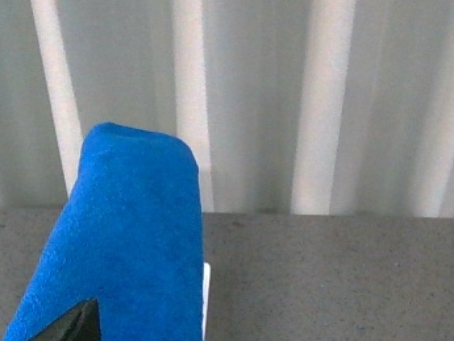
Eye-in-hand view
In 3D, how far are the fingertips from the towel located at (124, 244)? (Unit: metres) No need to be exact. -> 0.25 m, roughly.
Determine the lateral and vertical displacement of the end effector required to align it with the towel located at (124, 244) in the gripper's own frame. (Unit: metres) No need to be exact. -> Move 0.10 m left and 0.12 m down.
